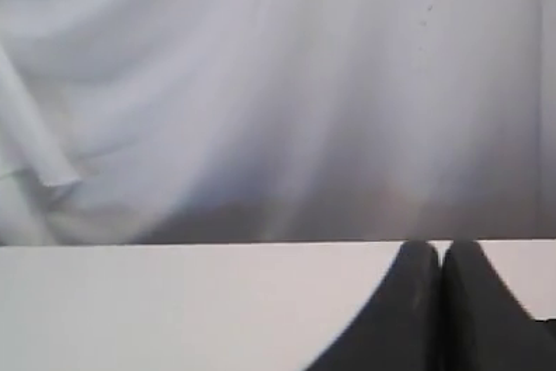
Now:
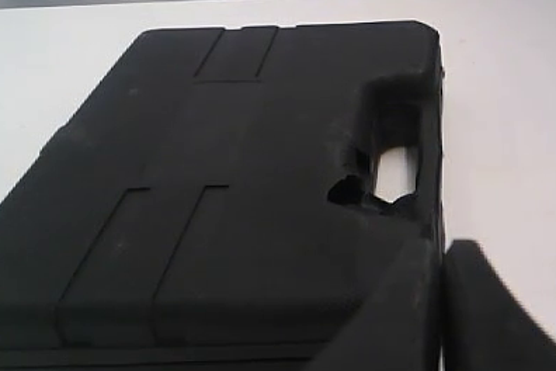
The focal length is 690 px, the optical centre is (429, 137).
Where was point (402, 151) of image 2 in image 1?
out of view
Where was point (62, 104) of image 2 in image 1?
hidden
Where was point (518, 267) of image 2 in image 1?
out of view
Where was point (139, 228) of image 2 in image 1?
out of view
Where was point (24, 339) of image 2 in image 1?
out of view
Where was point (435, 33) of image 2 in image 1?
out of view
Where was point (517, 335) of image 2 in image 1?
on the gripper
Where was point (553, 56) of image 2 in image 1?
out of view
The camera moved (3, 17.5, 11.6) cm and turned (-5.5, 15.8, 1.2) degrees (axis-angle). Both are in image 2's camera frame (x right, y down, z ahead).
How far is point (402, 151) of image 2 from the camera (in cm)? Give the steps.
Same point in image 1: out of view, so can't triangulate
Estimated depth ≈ 45.8 cm
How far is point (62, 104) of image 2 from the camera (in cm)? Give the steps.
Same point in image 1: hidden, so can't triangulate
Estimated depth ≈ 53.1 cm
